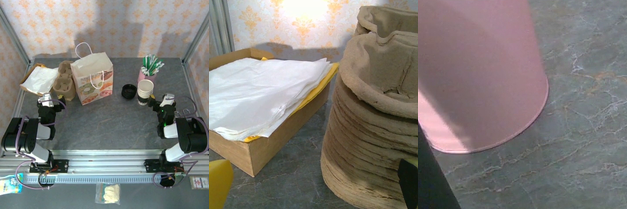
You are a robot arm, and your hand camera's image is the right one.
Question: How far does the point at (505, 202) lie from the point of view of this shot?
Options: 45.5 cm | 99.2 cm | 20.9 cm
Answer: 20.9 cm

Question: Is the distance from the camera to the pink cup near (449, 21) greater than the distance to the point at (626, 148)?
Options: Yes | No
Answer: No

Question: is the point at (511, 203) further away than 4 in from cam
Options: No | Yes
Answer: Yes

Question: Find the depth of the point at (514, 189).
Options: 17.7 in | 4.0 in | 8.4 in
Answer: 8.4 in

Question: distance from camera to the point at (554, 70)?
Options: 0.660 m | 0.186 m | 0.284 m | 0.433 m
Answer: 0.284 m

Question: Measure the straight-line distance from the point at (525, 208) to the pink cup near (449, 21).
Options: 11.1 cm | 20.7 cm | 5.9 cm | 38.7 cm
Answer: 11.1 cm

